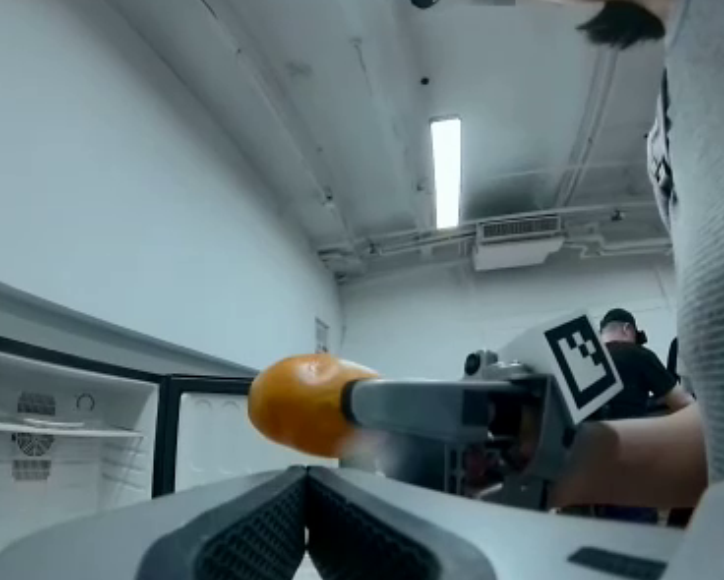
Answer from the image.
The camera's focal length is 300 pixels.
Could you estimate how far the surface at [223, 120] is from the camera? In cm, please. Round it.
~200 centimeters.
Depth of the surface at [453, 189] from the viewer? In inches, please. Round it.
~95 inches.
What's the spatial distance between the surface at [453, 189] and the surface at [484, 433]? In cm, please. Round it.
~254 centimeters.
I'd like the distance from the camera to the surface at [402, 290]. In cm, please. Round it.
~400 centimeters.
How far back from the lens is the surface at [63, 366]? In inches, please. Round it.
~13 inches.
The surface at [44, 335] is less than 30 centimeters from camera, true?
No.
